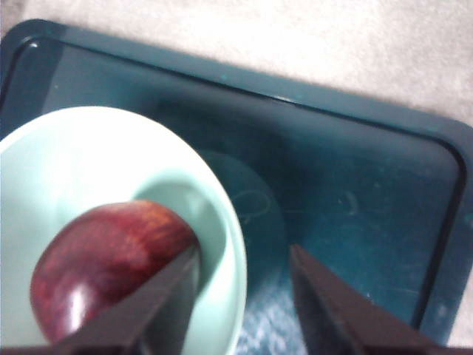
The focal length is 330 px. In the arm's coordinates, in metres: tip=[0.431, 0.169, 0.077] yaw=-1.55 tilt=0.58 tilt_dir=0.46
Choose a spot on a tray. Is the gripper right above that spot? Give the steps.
Tray: pixel (355, 186)
Going straight down, the gripper lands at: (244, 256)
Offset right in the picture ≈ 0.042 m
Offset up in the picture ≈ 0.030 m
Picture right, in the arm's axes = (cos(yaw), sin(yaw)) = (cos(-1.55), sin(-1.55)) = (0.021, -1.000)
Picture up, in the arm's axes = (-sin(yaw), cos(yaw)) = (1.000, 0.021)
Move = offset right × picture right + offset up × picture up = 0.042 × (0.021, -1.000) + 0.030 × (1.000, 0.021) = (0.031, -0.041) m
Goal = tip + move = (0.431, 0.169) + (0.031, -0.041) = (0.462, 0.128) m
Distance to move = √(0.031² + (-0.041)²) = 0.051 m
Lined up (within 0.02 m)? 0.051 ≥ 0.02, so no
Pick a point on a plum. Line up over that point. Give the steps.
Plum: pixel (111, 262)
Going straight down, the gripper lands at: (244, 256)
Offset right in the picture ≈ -0.041 m
Offset up in the picture ≈ -0.001 m
Picture right, in the arm's axes = (cos(yaw), sin(yaw)) = (cos(-1.55), sin(-1.55)) = (0.021, -1.000)
Picture up, in the arm's axes = (-sin(yaw), cos(yaw)) = (1.000, 0.021)
Move = offset right × picture right + offset up × picture up = -0.041 × (0.021, -1.000) + (-0.001) × (1.000, 0.021) = (-0.002, 0.041) m
Goal = tip + move = (0.431, 0.169) + (-0.002, 0.041) = (0.429, 0.210) m
Distance to move = √((-0.002)² + 0.041²) = 0.041 m
Lined up to begin with (within 0.02 m)? 0.041 ≥ 0.02, so no
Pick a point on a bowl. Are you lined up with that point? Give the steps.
Bowl: pixel (82, 163)
Going straight down, the gripper lands at: (244, 256)
Offset right in the picture ≈ -0.074 m
Offset up in the picture ≈ 0.038 m
Picture right, in the arm's axes = (cos(yaw), sin(yaw)) = (cos(-1.55), sin(-1.55)) = (0.021, -1.000)
Picture up, in the arm's axes = (-sin(yaw), cos(yaw)) = (1.000, 0.021)
Move = offset right × picture right + offset up × picture up = -0.074 × (0.021, -1.000) + 0.038 × (1.000, 0.021) = (0.036, 0.075) m
Goal = tip + move = (0.431, 0.169) + (0.036, 0.075) = (0.467, 0.244) m
Distance to move = √(0.036² + 0.075²) = 0.083 m
Lined up (within 0.02 m)? 0.083 ≥ 0.02, so no
